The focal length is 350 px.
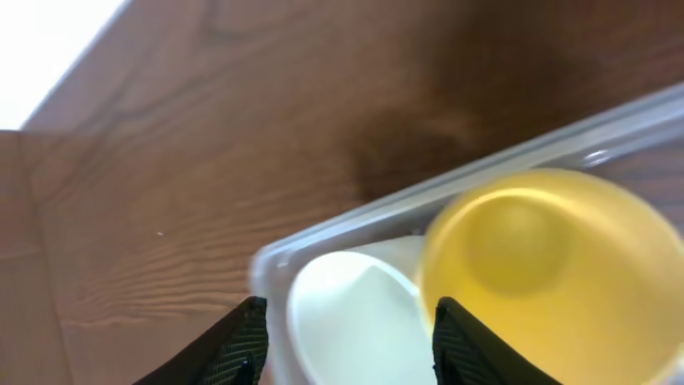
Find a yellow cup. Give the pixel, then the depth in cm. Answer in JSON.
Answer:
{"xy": [534, 266], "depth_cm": 17.8}

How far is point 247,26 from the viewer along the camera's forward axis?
0.940 ft

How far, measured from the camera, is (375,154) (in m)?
0.235

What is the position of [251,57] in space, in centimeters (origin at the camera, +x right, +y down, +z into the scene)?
(-7.7, -11.3, 28.8)

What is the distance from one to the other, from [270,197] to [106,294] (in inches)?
13.83

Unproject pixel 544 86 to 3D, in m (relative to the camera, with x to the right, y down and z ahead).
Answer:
(0.104, -0.056, 0.179)

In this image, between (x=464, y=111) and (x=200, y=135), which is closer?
(x=464, y=111)

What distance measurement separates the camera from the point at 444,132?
20.9 centimetres

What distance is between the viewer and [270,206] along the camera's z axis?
292 millimetres

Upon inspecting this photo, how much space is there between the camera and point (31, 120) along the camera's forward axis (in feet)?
1.847

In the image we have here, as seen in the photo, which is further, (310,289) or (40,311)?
(40,311)

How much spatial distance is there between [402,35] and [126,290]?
447 mm

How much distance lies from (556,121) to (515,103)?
2.2 centimetres

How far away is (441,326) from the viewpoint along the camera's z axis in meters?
0.087

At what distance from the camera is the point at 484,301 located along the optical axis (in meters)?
0.186

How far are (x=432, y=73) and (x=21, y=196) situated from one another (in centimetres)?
71.2

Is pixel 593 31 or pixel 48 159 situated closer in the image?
pixel 593 31

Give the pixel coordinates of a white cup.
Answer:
(353, 348)

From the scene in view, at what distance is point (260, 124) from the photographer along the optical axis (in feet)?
0.951
